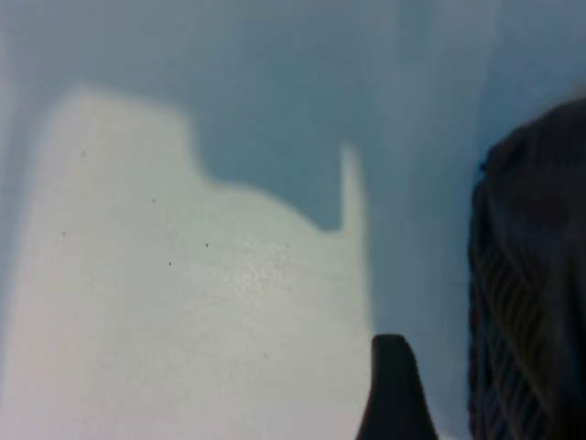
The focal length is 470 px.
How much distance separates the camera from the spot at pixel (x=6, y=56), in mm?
Approximately 84 mm.

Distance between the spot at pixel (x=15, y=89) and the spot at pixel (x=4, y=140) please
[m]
Approximately 0.010 m.

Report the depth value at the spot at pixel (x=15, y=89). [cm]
Around 8.6 cm.

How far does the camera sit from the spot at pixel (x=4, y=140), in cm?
Approximately 8.9 cm.

